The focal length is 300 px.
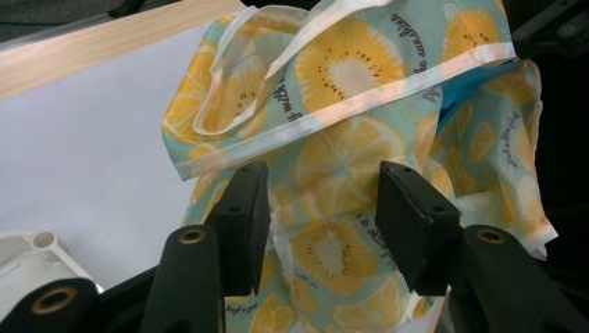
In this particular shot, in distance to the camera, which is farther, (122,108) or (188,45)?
(188,45)

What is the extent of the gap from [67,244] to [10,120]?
139mm

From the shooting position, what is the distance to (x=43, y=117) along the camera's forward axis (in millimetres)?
302

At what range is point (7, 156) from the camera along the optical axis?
0.275 m

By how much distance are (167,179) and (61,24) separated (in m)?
1.160

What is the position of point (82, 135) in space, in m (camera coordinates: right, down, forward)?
(-0.219, -0.033, 0.308)

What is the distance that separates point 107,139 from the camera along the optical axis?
31.6 centimetres

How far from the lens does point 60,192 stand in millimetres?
278

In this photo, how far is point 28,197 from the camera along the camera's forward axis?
266mm

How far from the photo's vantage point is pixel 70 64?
0.351 m

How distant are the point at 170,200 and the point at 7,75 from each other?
221 millimetres

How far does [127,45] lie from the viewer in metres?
0.392

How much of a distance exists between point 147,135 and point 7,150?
0.390 ft

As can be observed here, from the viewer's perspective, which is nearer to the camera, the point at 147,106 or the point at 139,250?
the point at 139,250

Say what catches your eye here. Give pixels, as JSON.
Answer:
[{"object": "bag", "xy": [347, 77]}]

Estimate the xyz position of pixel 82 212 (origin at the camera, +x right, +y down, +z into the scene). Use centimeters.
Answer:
(-19.6, 4.3, 27.7)

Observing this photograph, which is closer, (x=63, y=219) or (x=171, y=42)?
(x=63, y=219)

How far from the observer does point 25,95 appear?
30.6 centimetres
